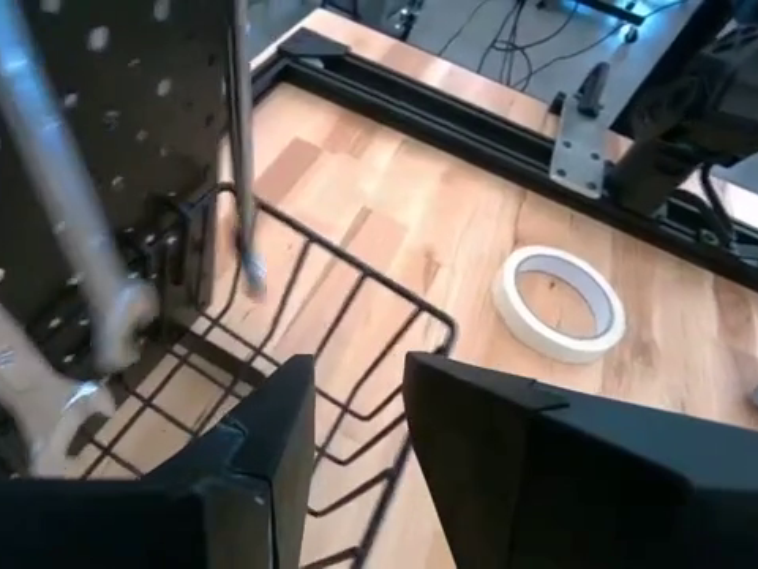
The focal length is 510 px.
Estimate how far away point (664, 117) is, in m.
0.418
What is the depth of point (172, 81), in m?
0.189
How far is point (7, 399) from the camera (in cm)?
18.5
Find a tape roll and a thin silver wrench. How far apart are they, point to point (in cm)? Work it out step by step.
Tape roll: pixel (532, 260), depth ≈ 42.4 cm
Thin silver wrench: pixel (239, 70), depth ≈ 20.7 cm
Difference in the image plane ≈ 21.9 cm
Depth difference = 42.4 - 20.7 = 21.7 cm
Distance = sqrt(difference in the image plane^2 + depth difference^2) = sqrt(21.9^2 + 21.7^2) = 30.8 cm
